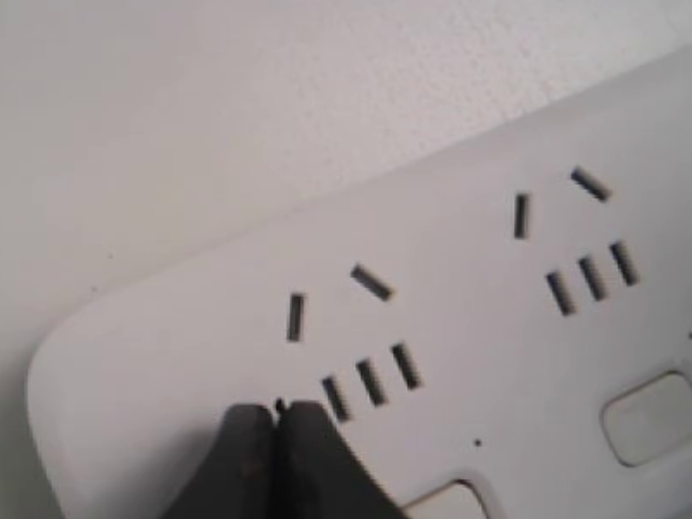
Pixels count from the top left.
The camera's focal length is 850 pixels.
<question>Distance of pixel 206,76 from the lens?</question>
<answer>161 mm, roughly.</answer>
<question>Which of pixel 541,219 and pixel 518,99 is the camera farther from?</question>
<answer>That would be pixel 518,99.</answer>
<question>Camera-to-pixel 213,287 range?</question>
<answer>Somewhere near 132 mm.</answer>
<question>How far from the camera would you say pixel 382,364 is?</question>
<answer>It's about 136 mm away.</answer>
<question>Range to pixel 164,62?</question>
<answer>160 mm.</answer>
